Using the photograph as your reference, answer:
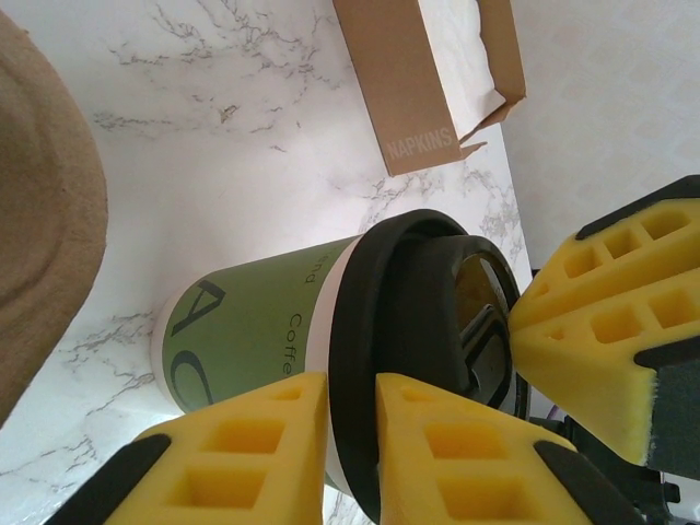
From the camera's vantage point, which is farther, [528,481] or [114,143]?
[114,143]

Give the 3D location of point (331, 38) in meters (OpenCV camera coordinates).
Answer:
(-0.011, -0.143, 0.274)

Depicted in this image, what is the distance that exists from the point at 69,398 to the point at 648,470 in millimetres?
389

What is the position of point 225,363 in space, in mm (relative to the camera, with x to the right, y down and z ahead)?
(-37, 31, 128)

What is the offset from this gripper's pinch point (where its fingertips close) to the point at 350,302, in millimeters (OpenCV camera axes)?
(-1, -20, 1)

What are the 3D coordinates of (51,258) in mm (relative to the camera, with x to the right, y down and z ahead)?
(-54, 0, 78)

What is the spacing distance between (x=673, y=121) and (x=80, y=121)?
615 millimetres

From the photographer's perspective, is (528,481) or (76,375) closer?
(528,481)

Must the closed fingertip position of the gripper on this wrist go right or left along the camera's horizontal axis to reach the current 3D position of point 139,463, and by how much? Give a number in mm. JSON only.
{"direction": "left", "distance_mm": 29}

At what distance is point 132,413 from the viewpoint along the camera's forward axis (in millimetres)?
160

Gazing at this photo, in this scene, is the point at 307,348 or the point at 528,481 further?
the point at 307,348

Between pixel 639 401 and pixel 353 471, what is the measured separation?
0.066m

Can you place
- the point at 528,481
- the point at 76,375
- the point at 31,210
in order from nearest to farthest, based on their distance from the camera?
the point at 528,481 → the point at 31,210 → the point at 76,375

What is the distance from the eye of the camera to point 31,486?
13.4 centimetres

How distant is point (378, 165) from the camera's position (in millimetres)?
307

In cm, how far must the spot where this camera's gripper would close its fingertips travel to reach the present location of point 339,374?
0.7

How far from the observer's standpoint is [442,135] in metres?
0.279

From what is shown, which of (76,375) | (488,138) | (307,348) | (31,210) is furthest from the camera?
(488,138)

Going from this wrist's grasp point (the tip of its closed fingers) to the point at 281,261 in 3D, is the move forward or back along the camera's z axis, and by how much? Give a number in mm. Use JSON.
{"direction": "forward", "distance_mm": 40}

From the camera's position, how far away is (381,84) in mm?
285

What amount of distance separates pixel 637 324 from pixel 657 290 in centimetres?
1.0

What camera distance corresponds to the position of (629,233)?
0.412ft

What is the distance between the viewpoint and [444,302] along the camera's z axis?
9.4 centimetres

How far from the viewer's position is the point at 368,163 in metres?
0.297

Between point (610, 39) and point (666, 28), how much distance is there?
0.052 meters

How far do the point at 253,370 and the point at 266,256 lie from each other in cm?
10.6

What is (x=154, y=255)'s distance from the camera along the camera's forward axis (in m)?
0.171
